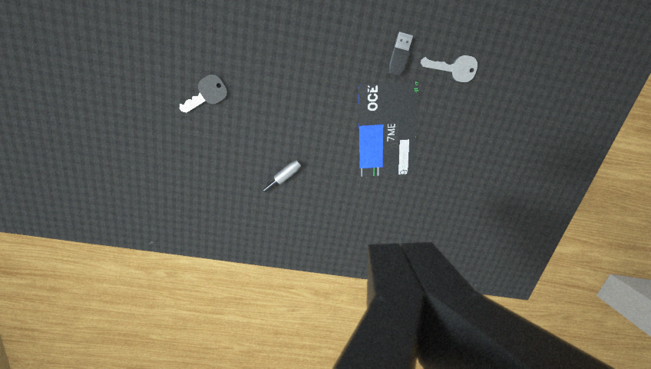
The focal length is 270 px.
(1) whats the distance gripper tips -> pixel x=148, y=188
In cm, please.
Solution: 27.0
(2) How should I move — left/right, up/down — so the gripper aims at the key @ x=454, y=68 (cm)? Positive means left and down.
Solution: -9.2, -7.4
(3) remaining end effector advance to the key @ x=206, y=93 (cm)?
Solution: 17.8
(4) Which way is the plug from the gripper, left or right?
Solution: left
(5) quick check: the USB stick left or right of the tool tip
Solution: right
(6) Move the end effector until it points at the key @ x=206, y=93 — how far in each direction, sideways and vertical (cm)? Use signs: + is left and down.
Solution: 12.4, -5.4
(7) Robot self-check: advance 20 cm in gripper direction; still short of the plug? Write 1 for yes and 0 for no.
Solution: 0
(8) Horizontal alignment with pixel x=118, y=7 requires moving which way, left or right?
Solution: left
